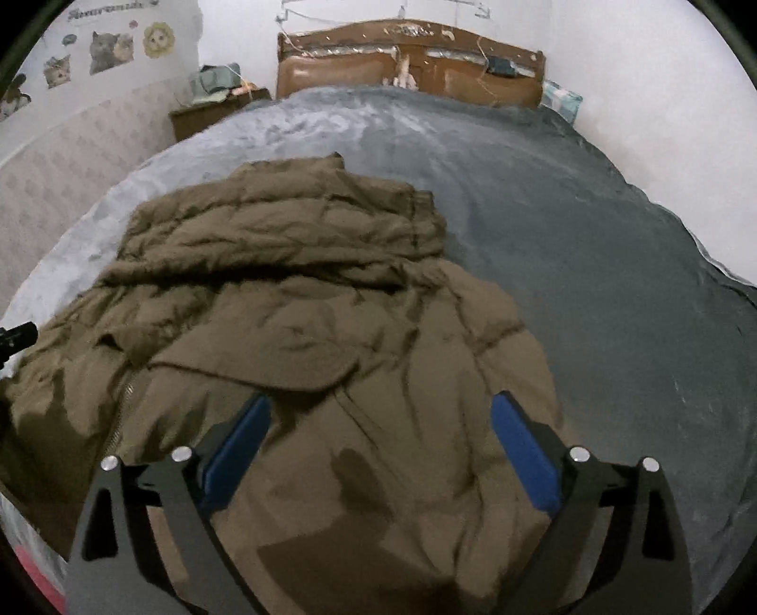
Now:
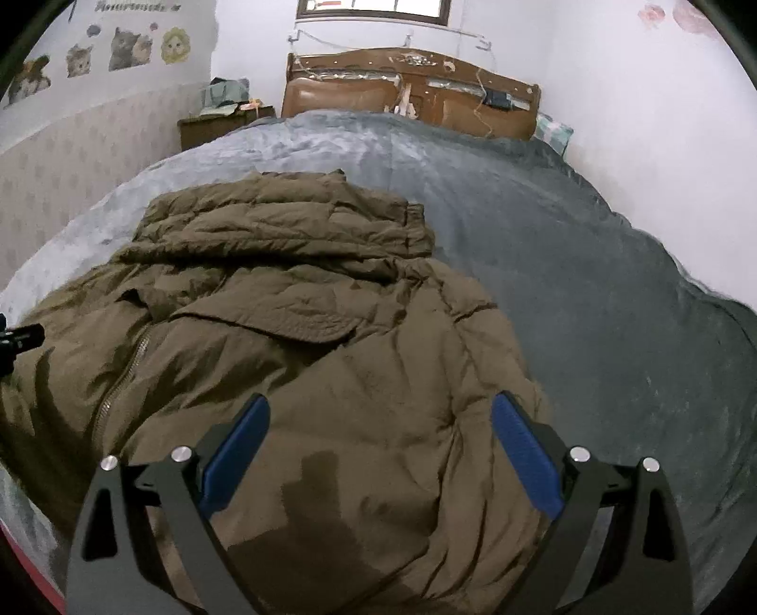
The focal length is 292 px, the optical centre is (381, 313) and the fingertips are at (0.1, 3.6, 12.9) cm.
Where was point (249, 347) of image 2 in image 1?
[236, 402]
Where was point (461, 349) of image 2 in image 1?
[485, 394]
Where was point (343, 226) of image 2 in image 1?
[340, 227]
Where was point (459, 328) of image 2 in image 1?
[482, 364]
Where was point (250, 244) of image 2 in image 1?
[234, 258]
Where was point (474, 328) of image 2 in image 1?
[500, 363]
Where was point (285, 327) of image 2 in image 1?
[275, 373]
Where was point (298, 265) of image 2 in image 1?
[292, 277]
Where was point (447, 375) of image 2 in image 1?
[467, 430]
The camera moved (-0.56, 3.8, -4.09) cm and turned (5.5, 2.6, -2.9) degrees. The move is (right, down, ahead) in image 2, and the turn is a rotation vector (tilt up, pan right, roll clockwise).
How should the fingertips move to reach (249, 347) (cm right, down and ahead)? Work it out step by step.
Match in image 1: (236, 402)
Lens distortion: too large to triangulate
Depth ~ 17.7 cm
Right of the camera ~ -8.7 cm
Down from the camera ~ 2.3 cm
From the fingertips = (right, down, depth) - fingertips = (-8.7, 2.3, 17.7) - (0.1, 3.6, 12.9) = (-8.8, -1.3, 4.8) cm
Between the fingers? no
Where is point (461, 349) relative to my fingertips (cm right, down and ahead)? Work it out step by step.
Match in image 1: (485, 394)
Lens distortion: small
Without the rotation = (485, 394) rotated by (-5.5, -2.6, 2.9) degrees = (468, 429)
Parallax in y = 429 - 349 = 80 px
Pixels from centre = 429 - 313 = 116 px
Depth = (focal length * move down - pixels from centre * move ahead) / parallax = (292 * 3.8 - 116 * (-4.09)) / 80 = (1109.6 - (-474.44)) / 80 = 1584.04 / 80 = 19.8 cm
Right of the camera ~ 5.6 cm
Down from the camera ~ 2.6 cm
From the fingertips = (right, down, depth) - fingertips = (5.6, 2.6, 19.8) - (0.1, 3.6, 12.9) = (5.5, -1.0, 6.9) cm
Between the fingers? no
